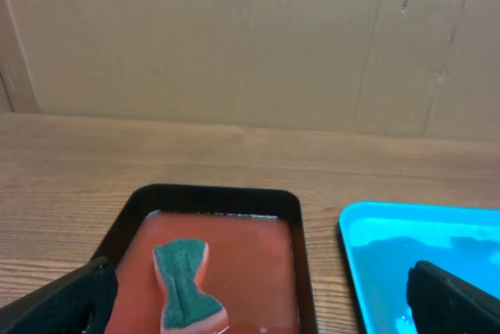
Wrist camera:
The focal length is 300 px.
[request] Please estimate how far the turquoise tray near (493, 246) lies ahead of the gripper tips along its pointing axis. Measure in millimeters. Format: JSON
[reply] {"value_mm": 198}
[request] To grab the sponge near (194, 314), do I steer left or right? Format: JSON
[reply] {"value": "left"}
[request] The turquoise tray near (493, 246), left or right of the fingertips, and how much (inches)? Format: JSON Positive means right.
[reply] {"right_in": 10.5}
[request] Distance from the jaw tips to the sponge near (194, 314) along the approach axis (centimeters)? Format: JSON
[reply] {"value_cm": 8.4}
